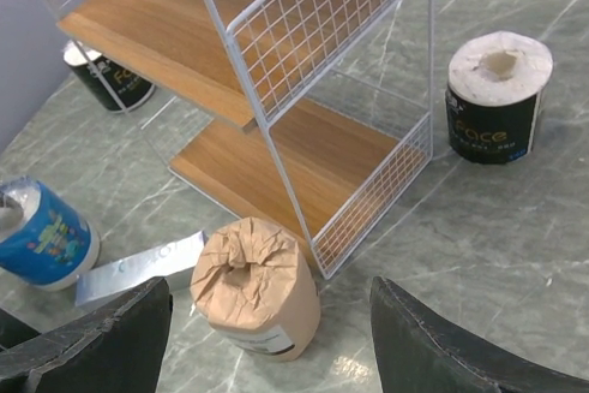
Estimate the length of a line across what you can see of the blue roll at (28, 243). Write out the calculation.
Real size ≈ 10.5 cm
Edge pixels: (12, 273), (56, 195)
Size in the image = sqrt((56 - 12)^2 + (273 - 195)^2) = 90 px
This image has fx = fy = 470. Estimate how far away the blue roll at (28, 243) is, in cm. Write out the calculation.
Distance = focal length * real size / size in the image = 470 * 10.5 / 90 = 54.8 cm
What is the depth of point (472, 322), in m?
0.459
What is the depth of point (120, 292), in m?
0.548
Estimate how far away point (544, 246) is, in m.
0.476
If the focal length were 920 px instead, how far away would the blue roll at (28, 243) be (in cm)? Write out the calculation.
Distance = focal length * real size / size in the image = 920 * 10.5 / 90 = 107.3 cm
